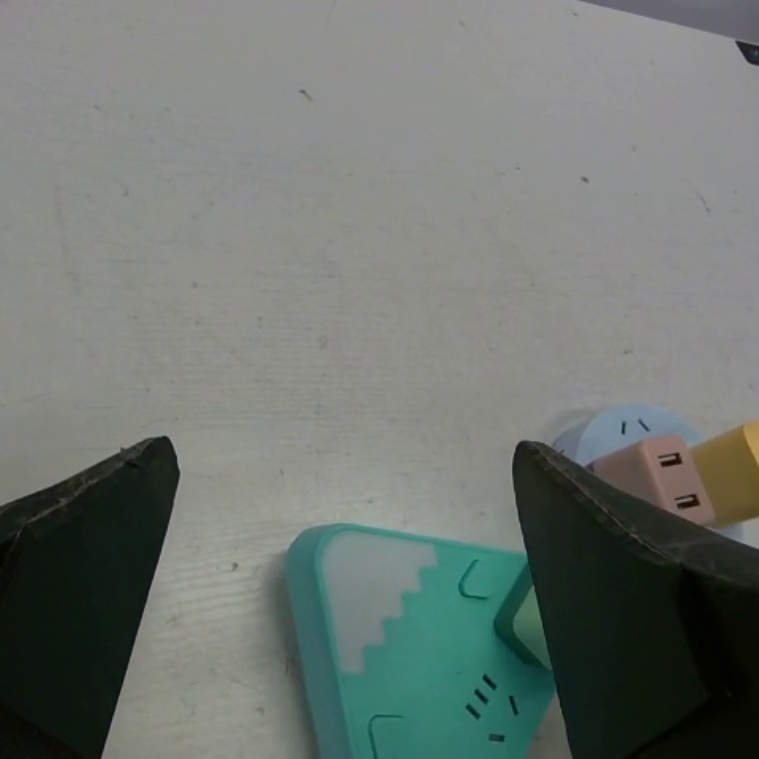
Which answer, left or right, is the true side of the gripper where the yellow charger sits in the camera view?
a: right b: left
a

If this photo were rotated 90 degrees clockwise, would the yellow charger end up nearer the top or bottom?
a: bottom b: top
a

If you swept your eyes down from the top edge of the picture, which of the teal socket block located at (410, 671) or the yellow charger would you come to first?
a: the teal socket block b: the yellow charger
b

